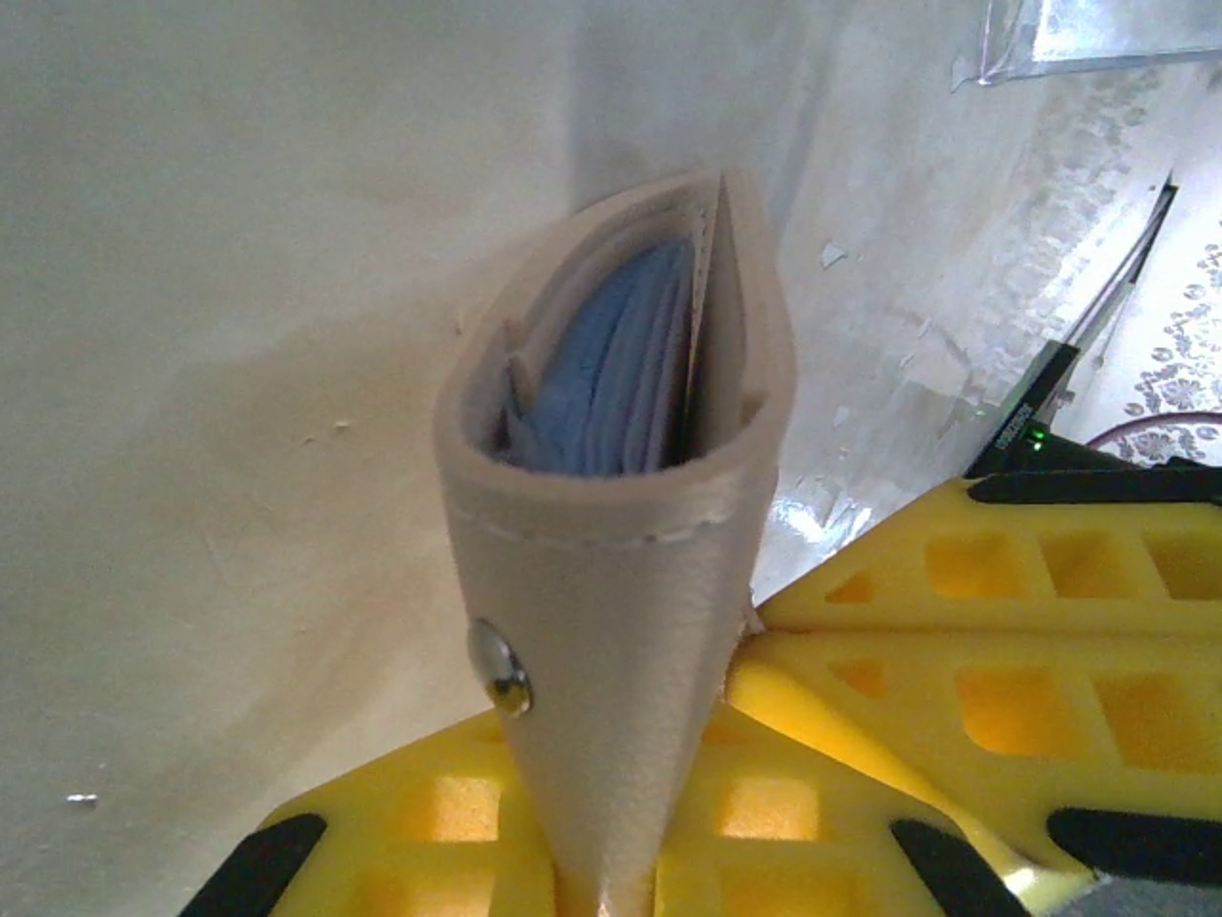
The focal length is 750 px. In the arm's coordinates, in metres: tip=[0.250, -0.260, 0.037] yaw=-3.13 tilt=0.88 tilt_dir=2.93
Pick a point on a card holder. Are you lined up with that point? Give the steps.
Card holder: at (621, 574)
Spot straight below the gripper: (476, 643)
Offset right in the picture ≈ -0.018 m (measured in the arm's xy plane; from this camera angle, the point appears right of the landing spot)
Offset up in the picture ≈ 0.053 m
Picture right, in the arm's axes = (cos(yaw), sin(yaw)) = (cos(-3.13), sin(-3.13)) = (-1.000, -0.012)
Picture up, in the arm's axes = (-sin(yaw), cos(yaw)) = (0.012, -1.000)
Move = offset right × picture right + offset up × picture up = -0.018 × (-1.000, -0.012) + 0.053 × (0.012, -1.000) = (0.019, -0.053) m
Target = tip + move = (0.250, -0.260) + (0.019, -0.053) = (0.269, -0.313) m
Distance to move = √(0.019² + (-0.053)²) = 0.056 m
Lined up (within 0.02 m)? 0.056 ≥ 0.02, so no
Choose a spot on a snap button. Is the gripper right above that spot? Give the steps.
Snap button: at (501, 669)
Spot straight below the gripper: (476, 643)
Offset right in the picture ≈ -0.022 m (measured in the arm's xy plane; from this camera angle, the point appears right of the landing spot)
Offset up in the picture ≈ 0.043 m (measured in the arm's xy plane; from this camera angle, the point appears below the landing spot)
Picture right, in the arm's axes = (cos(yaw), sin(yaw)) = (cos(-3.13), sin(-3.13)) = (-1.000, -0.012)
Picture up, in the arm's axes = (-sin(yaw), cos(yaw)) = (0.012, -1.000)
Move = offset right × picture right + offset up × picture up = -0.022 × (-1.000, -0.012) + 0.043 × (0.012, -1.000) = (0.023, -0.043) m
Target = tip + move = (0.250, -0.260) + (0.023, -0.043) = (0.273, -0.303) m
Distance to move = √(0.023² + (-0.043)²) = 0.049 m
Lined up (within 0.02 m)? 0.049 ≥ 0.02, so no
